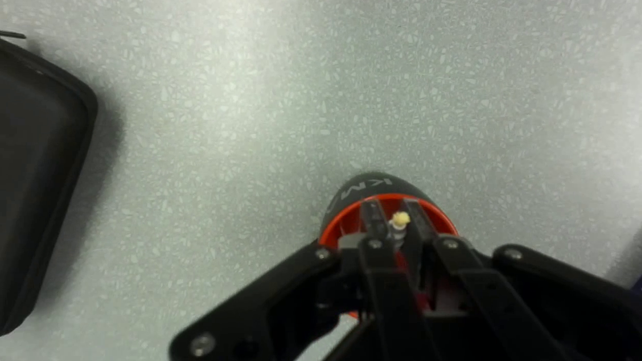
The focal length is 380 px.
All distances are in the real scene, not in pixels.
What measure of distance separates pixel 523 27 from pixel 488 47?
0.087 ft

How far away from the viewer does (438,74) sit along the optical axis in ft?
0.91

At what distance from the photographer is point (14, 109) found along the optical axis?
24.5 centimetres

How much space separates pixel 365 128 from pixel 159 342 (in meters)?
0.28

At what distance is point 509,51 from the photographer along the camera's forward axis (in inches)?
10.69

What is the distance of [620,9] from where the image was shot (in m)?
0.26

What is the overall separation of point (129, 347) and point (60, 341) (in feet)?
0.22

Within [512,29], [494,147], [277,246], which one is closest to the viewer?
[512,29]

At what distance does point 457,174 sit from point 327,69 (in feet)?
0.43

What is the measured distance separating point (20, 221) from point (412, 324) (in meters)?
0.30

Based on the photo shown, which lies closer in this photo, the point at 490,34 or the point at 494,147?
the point at 490,34

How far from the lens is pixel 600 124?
284 millimetres

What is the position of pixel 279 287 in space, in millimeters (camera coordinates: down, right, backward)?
(30, -11, -104)

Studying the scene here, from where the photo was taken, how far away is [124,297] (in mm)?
343

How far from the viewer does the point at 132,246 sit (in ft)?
1.08

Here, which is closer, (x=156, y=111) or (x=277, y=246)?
(x=156, y=111)

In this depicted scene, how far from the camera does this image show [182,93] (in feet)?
0.95

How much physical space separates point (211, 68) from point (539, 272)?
25.2 centimetres

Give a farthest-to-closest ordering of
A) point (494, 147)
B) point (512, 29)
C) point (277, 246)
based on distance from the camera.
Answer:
point (277, 246) → point (494, 147) → point (512, 29)

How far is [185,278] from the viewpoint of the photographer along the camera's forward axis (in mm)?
334

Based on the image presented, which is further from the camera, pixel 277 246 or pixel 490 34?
pixel 277 246

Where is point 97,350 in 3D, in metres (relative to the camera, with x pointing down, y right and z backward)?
(0.163, -0.214, -0.361)

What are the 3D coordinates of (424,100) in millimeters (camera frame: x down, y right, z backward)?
(-60, 78, -283)
